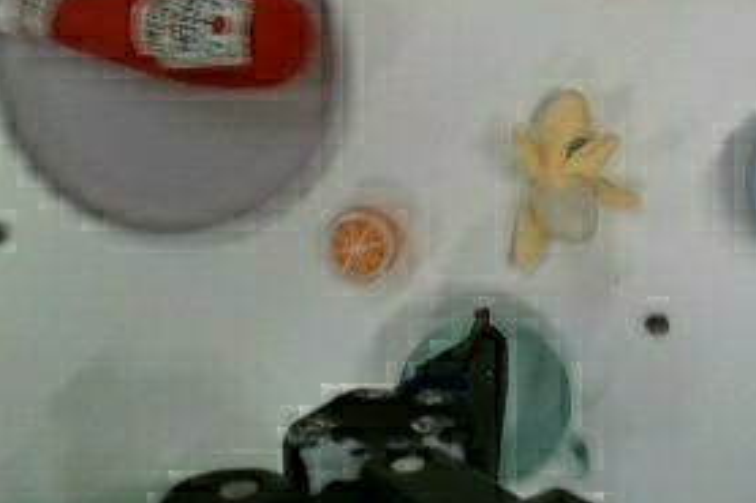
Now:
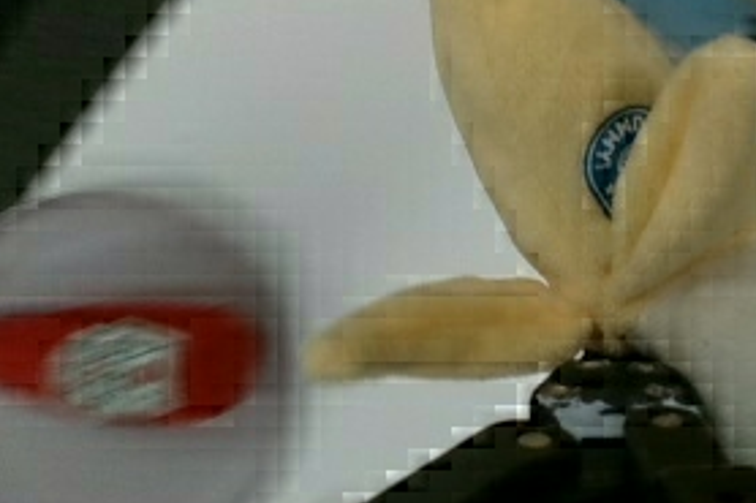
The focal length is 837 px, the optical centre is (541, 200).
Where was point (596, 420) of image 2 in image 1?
on the gripper
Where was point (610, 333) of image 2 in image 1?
moved
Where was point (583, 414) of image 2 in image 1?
on the gripper
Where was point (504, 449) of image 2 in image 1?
on the gripper
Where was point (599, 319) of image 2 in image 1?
moved
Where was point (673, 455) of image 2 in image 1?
on the gripper
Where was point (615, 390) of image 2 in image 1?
on the gripper
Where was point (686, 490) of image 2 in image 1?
on the gripper
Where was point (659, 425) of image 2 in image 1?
on the gripper
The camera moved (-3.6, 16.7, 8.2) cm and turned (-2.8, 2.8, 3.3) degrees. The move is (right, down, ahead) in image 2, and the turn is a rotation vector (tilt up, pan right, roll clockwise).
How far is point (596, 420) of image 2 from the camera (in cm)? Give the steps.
Same point in image 1: it moves with the camera, so can't triangulate
Depth by eye: about 11.6 cm
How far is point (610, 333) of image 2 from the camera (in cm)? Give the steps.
Same point in image 1: it moved, so can't triangulate
Depth by eye: about 15.1 cm
